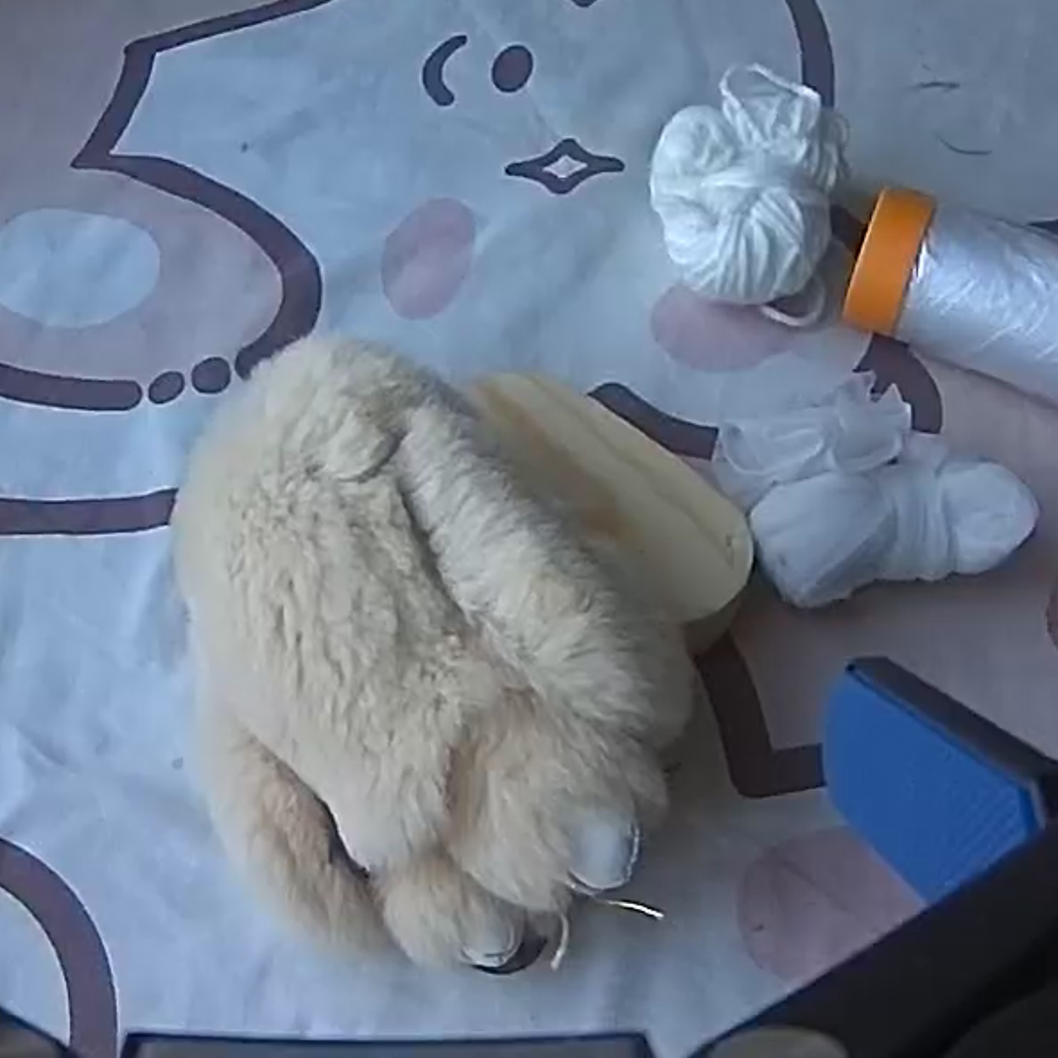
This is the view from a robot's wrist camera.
(1) To push the fluffy toy away from the white yarn ball, should I put my hand on the right or left side of the fluffy toy, as seen from the camera?
Solution: right
(2) If someone blew on the white yarn ball from the side facing the middle of the photo, which way would it drift in the image, left or right?
Solution: right
(3) After applying np.flipud to the image, which would appear lower, the fluffy toy or the white yarn ball?
Solution: the white yarn ball
(4) Which of the fluffy toy or the white yarn ball would be the wrong answer to 'which is bigger in real life?'
Solution: the white yarn ball
(5) When carrying the fluffy toy past obstacles, does the arm need more clearance than with the white yarn ball?
Solution: yes
